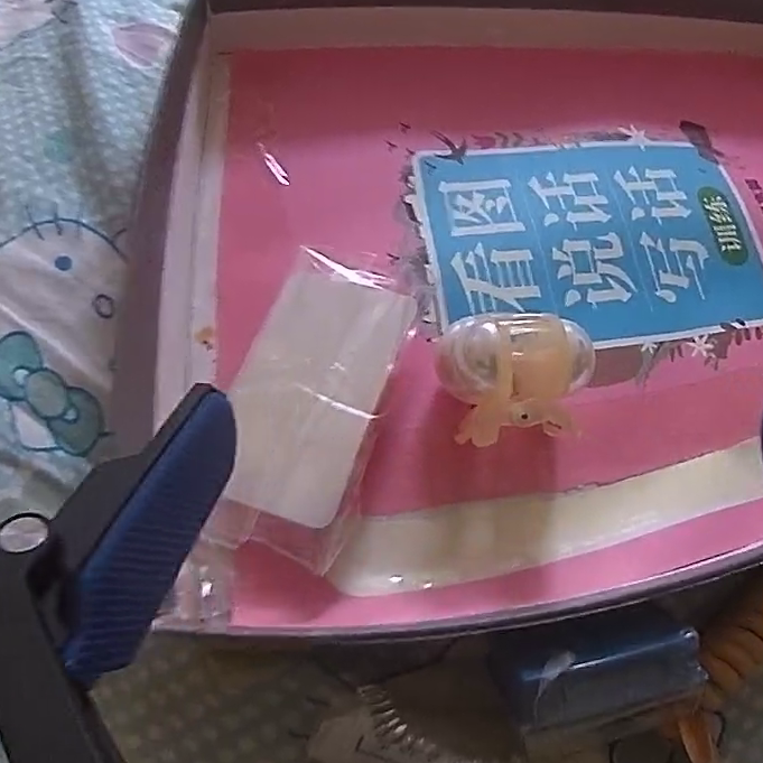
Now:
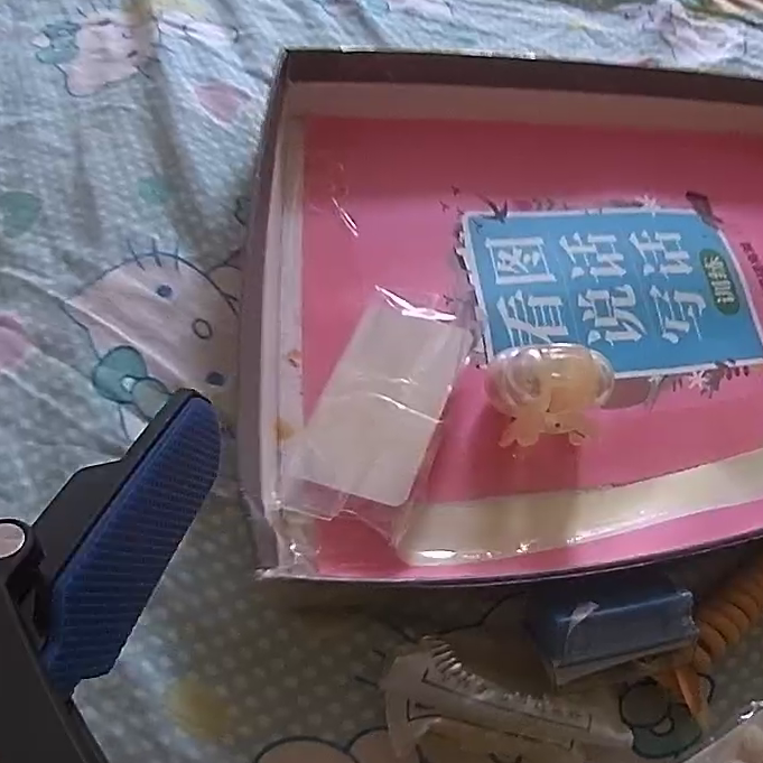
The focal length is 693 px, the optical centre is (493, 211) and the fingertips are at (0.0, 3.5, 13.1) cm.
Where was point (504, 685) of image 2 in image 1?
[461, 751]
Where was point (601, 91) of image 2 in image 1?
[576, 7]
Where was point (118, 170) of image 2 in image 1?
[23, 128]
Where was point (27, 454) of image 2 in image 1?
out of view
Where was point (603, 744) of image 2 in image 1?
out of view
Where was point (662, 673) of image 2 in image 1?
[662, 723]
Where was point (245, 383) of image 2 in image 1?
[133, 376]
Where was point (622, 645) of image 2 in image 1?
[610, 701]
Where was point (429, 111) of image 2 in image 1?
[375, 37]
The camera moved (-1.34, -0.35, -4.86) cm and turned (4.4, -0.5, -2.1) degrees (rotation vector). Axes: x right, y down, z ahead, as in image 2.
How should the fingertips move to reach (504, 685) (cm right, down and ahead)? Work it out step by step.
Match in image 1: (461, 751)
Lens distortion: too large to triangulate
Depth: about 15.4 cm
Right of the camera: about 0.3 cm
Down from the camera: about 12.7 cm
From the fingertips = (right, down, depth) - fingertips = (0.3, 12.7, 15.4) - (0.0, 3.5, 13.1) = (0.3, 9.2, 2.3) cm
If I closed now, would that point be between the fingertips? no
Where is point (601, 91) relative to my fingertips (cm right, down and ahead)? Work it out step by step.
Match in image 1: (576, 7)
Lens distortion: too large to triangulate
Depth: about 34.6 cm
Right of the camera: about 5.5 cm
Down from the camera: about -6.1 cm
From the fingertips = (right, down, depth) - fingertips = (5.5, -6.1, 34.6) - (0.0, 3.5, 13.1) = (5.5, -9.6, 21.5) cm
If I closed now, would that point be between the fingertips? no
